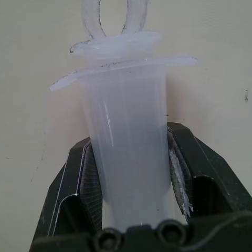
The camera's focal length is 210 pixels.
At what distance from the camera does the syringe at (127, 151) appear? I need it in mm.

80 mm

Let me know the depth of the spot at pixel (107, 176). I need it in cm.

8.4 cm

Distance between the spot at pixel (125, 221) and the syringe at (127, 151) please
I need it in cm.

3.3 cm

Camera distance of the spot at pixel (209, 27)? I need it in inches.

3.9 in

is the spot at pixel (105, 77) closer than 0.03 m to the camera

Nope

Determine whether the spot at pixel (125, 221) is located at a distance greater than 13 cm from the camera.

Nope

